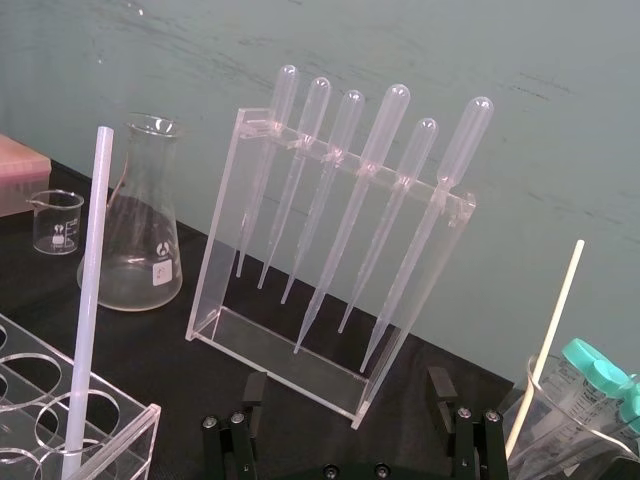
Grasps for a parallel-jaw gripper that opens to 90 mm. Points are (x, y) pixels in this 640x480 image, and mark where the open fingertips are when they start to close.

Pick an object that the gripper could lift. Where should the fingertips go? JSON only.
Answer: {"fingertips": [[14, 227], [94, 229]]}

